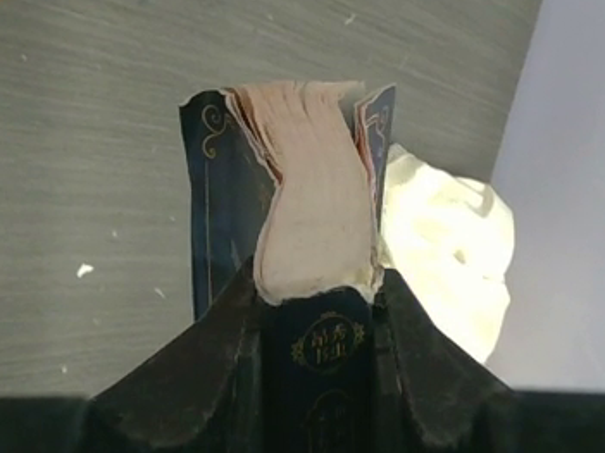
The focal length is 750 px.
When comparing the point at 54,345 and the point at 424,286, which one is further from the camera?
the point at 424,286

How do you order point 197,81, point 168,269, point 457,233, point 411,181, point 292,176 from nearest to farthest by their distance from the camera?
1. point 292,176
2. point 197,81
3. point 168,269
4. point 411,181
5. point 457,233

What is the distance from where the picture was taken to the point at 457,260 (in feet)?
2.346

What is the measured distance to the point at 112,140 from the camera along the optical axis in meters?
0.434

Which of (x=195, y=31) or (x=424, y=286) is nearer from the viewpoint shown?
(x=195, y=31)

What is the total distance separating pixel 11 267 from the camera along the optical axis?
410 mm

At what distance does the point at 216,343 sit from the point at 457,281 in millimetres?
639

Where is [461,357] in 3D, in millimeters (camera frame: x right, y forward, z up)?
(20, 94, -16)

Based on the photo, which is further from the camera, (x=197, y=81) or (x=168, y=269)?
(x=168, y=269)

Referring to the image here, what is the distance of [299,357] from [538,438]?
84 mm

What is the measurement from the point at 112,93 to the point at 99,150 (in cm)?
3.4

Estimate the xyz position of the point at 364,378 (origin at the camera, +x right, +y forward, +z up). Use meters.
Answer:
(0.010, 0.115, -0.023)

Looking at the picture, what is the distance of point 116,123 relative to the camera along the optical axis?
0.432m

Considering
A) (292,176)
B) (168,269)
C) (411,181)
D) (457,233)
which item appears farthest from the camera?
(457,233)

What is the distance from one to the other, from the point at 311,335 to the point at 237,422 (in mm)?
43

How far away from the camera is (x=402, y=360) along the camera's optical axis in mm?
92

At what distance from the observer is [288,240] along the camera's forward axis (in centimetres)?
12.5

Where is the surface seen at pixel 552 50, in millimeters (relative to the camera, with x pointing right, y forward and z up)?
(284, 825, 200)

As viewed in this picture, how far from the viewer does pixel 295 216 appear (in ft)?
0.420

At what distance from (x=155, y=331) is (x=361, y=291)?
0.408 m

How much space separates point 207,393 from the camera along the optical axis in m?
0.083

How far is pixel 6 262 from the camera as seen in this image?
1.333ft
